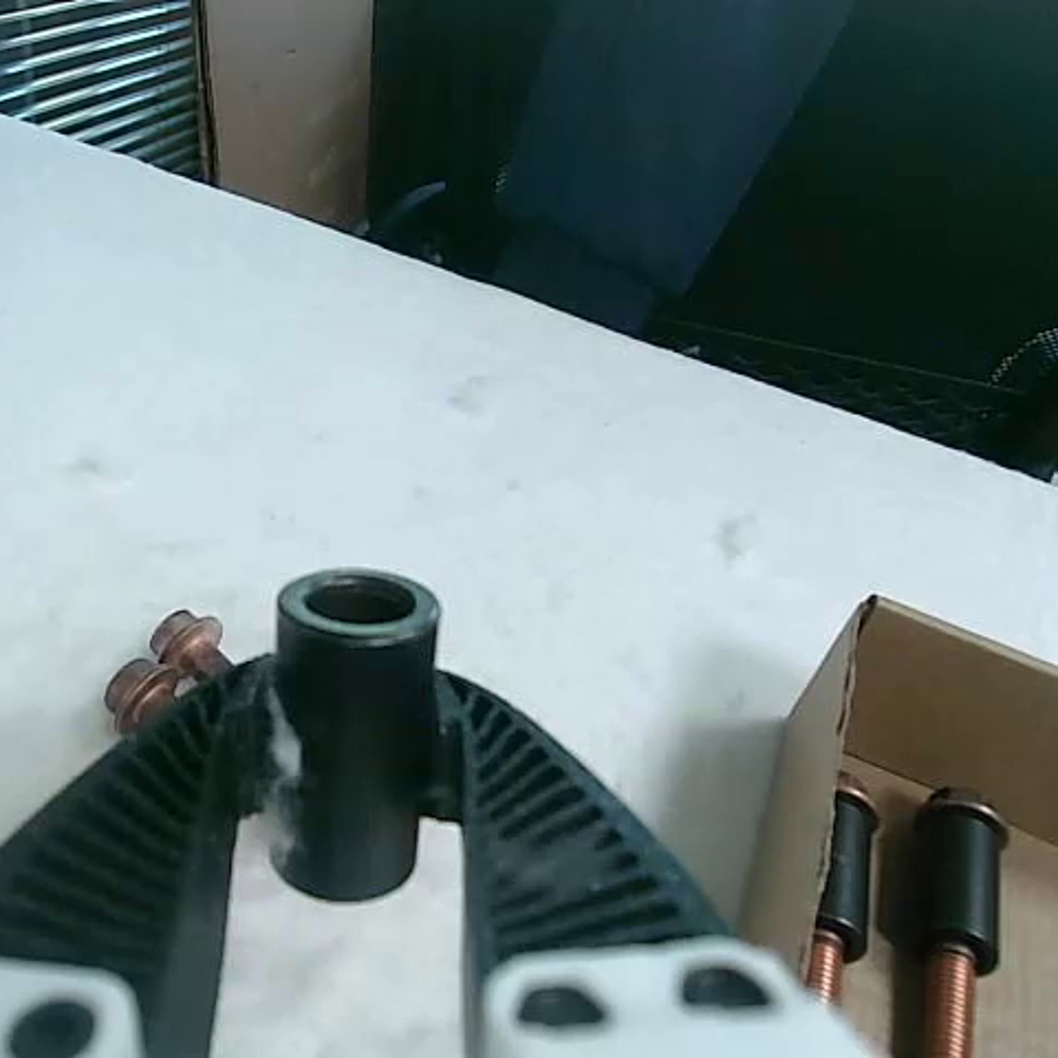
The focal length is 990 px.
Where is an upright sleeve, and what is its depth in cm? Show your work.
Location: (358, 752)
Opposite edges: (340, 899), (365, 569)
Size in the image = √((365 − 340)² + (899 − 569)²) = 331 px
Physical size ≈ 4.3 cm
Distance = focal length × physical size ÷ size in the image = 990 × 4.3 ÷ 331 = 12.9 cm
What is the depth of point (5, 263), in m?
0.42
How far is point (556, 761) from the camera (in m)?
0.11
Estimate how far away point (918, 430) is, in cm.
68.2
